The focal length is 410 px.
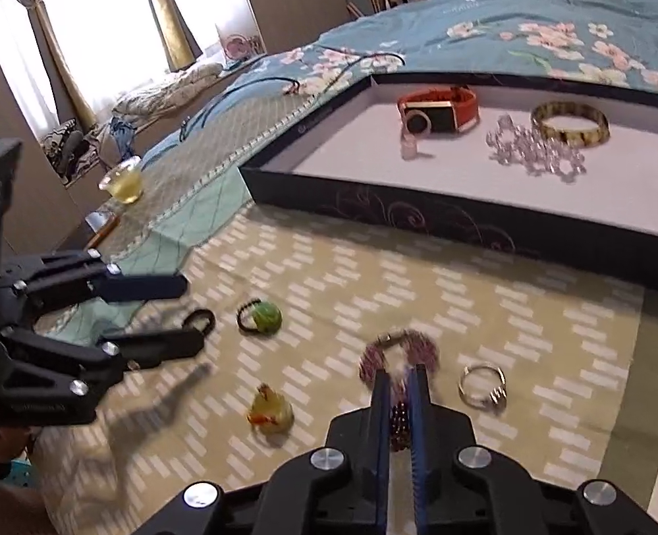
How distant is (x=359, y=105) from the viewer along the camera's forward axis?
37.4 centimetres

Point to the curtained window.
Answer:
(84, 4)

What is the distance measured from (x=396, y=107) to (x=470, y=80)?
0.077 m

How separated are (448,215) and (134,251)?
262 mm

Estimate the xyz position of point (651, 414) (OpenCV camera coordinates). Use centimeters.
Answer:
(11.6, 5.4, 10.6)

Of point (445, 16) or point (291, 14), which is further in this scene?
point (291, 14)

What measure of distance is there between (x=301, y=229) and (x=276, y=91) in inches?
27.78

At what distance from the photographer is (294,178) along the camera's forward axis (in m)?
0.254

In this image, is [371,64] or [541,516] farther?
[371,64]

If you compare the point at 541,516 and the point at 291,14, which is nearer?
the point at 541,516

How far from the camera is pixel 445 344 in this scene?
0.538 feet

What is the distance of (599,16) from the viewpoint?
69.2 cm

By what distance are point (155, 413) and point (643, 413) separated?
222 mm

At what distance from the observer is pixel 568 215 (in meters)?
0.151

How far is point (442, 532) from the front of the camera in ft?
0.203

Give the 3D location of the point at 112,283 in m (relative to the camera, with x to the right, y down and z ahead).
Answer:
(-0.130, 0.008, 0.217)

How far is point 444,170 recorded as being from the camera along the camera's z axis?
0.258 metres

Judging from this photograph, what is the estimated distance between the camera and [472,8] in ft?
2.914
